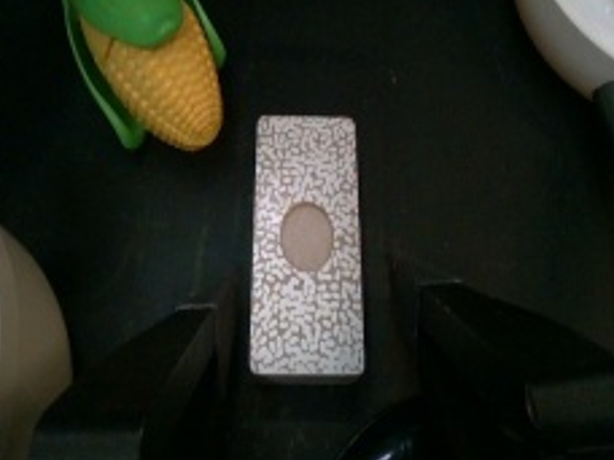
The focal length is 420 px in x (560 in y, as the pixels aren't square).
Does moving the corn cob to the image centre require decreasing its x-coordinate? no
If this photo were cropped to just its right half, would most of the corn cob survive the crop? no
